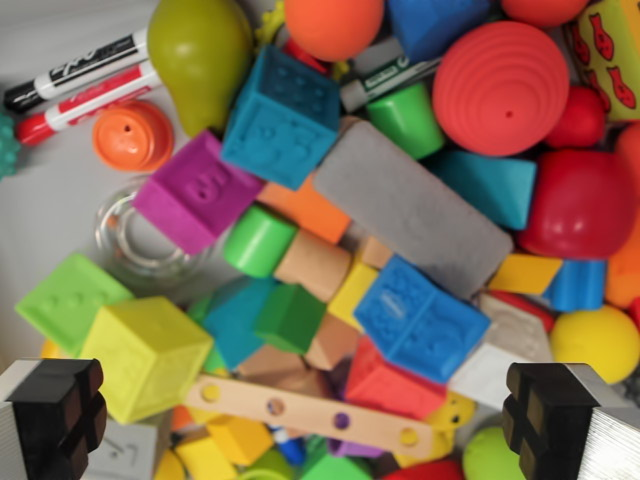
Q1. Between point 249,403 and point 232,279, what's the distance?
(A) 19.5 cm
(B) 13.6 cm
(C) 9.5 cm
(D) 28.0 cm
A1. (C) 9.5 cm

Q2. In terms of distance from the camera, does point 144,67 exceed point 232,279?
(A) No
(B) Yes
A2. (A) No

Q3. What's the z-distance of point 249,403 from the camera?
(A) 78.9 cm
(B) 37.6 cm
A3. (B) 37.6 cm

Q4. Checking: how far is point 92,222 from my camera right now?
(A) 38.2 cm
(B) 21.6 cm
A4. (A) 38.2 cm

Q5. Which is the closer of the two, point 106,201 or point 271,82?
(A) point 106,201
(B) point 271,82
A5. (B) point 271,82

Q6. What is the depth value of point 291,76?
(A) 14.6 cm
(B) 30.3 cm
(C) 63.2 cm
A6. (B) 30.3 cm

